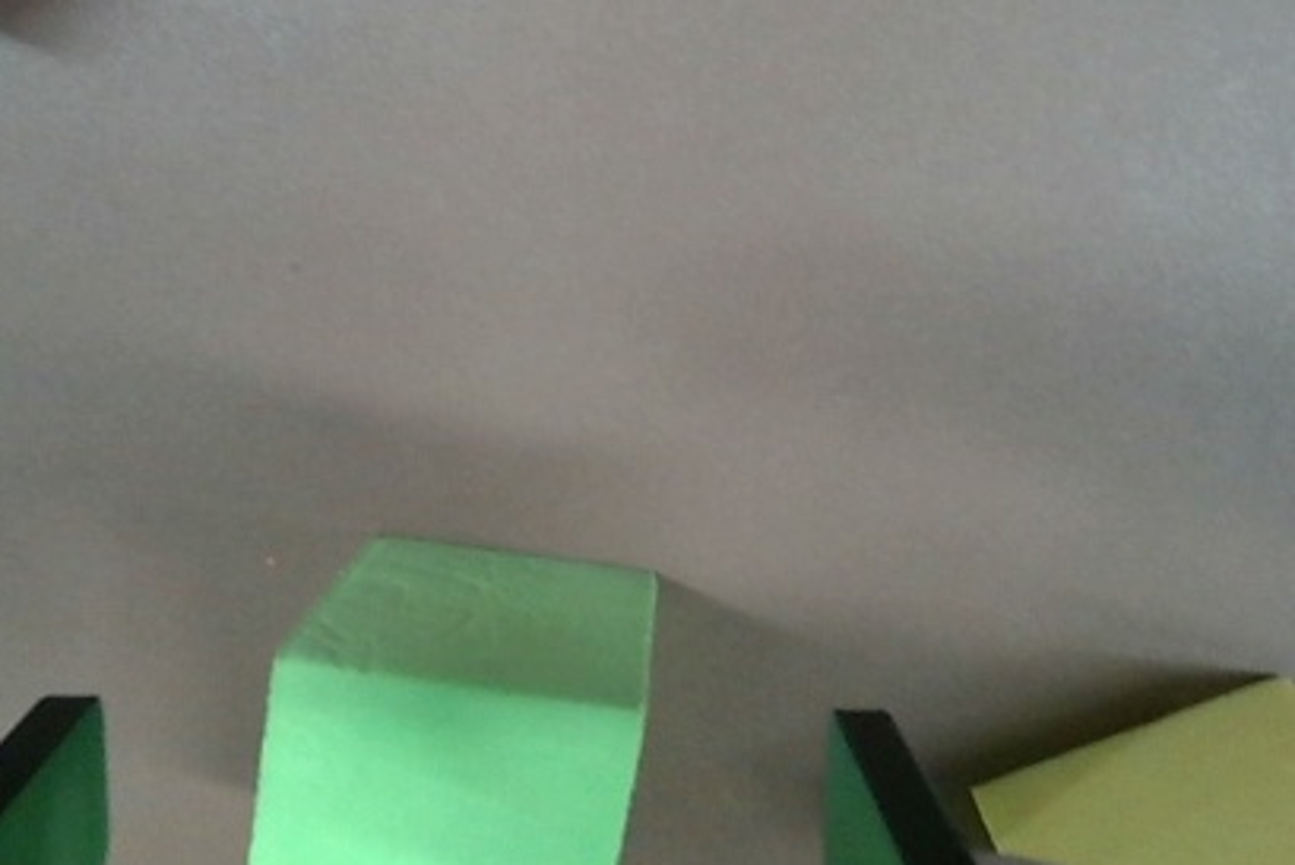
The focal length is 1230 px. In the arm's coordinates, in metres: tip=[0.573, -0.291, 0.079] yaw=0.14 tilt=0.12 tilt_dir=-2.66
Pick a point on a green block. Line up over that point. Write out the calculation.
Green block: pixel (460, 689)
Spot straight below the gripper: (504, 666)
Error right in the picture ≈ -0.006 m
Error up in the picture ≈ 0.000 m
Picture right, in the arm's axes = (cos(yaw), sin(yaw)) = (cos(0.14), sin(0.14)) = (0.990, 0.140)
Picture up, in the arm's axes = (-sin(yaw), cos(yaw)) = (-0.140, 0.990)
Move = error right × picture right + error up × picture up = -0.006 × (0.990, 0.140) + 0.000 × (-0.140, 0.990) = (-0.006, -0.001) m
Target = tip + move = (0.573, -0.291) + (-0.006, -0.001) = (0.567, -0.292) m
Length of the move = √((-0.006)² + (-0.001)²) = 0.006 m
Lined up to begin with (within 0.02 m)? 0.006 < 0.02, so yes
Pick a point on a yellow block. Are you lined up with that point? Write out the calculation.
Yellow block: pixel (1236, 815)
Spot straight below the gripper: (504, 666)
Error right in the picture ≈ 0.122 m
Error up in the picture ≈ -0.032 m
Picture right, in the arm's axes = (cos(yaw), sin(yaw)) = (cos(0.14), sin(0.14)) = (0.990, 0.140)
Picture up, in the arm's axes = (-sin(yaw), cos(yaw)) = (-0.140, 0.990)
Move = error right × picture right + error up × picture up = 0.122 × (0.990, 0.140) + (-0.032) × (-0.140, 0.990) = (0.125, -0.015) m
Target = tip + move = (0.573, -0.291) + (0.125, -0.015) = (0.698, -0.306) m
Length of the move = √(0.125² + (-0.015)²) = 0.126 m
Lined up (within 0.02 m)? 0.126 ≥ 0.02, so no
